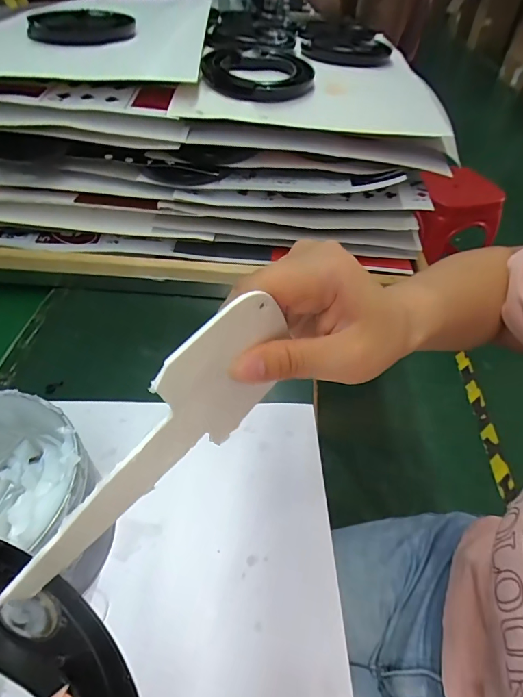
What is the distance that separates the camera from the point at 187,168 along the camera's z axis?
1.477 ft

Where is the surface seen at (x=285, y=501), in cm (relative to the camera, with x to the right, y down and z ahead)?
(2.0, 12.9, 33.9)

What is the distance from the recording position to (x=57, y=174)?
0.475 meters

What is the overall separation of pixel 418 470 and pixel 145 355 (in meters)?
1.025

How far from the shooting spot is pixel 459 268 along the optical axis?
1.037 feet

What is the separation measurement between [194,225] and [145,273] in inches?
3.29

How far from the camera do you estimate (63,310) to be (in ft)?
1.573

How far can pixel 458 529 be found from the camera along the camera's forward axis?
1.457 feet

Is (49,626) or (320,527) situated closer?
(49,626)

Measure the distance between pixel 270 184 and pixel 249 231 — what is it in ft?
0.190

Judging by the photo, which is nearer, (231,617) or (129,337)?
(231,617)

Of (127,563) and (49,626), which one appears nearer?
(49,626)

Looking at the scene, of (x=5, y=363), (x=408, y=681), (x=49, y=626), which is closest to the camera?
(x=49, y=626)

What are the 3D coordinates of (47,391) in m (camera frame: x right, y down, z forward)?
(-0.214, 0.043, 0.402)

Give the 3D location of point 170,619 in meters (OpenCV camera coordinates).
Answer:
(-0.064, 0.191, 0.283)

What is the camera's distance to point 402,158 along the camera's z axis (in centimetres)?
45.6

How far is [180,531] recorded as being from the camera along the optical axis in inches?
12.51

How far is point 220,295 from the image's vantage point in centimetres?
51.5

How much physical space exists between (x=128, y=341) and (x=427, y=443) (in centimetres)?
109.5

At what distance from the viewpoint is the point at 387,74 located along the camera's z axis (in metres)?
0.593

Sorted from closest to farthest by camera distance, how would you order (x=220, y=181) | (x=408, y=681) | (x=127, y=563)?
(x=127, y=563)
(x=408, y=681)
(x=220, y=181)

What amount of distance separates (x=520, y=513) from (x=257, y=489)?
190 mm

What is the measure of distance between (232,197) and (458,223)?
130.8 cm
